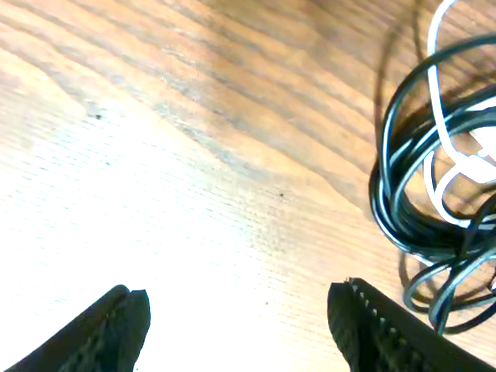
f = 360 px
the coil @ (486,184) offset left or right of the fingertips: 0.15m right
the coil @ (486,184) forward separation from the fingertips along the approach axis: 0.11m
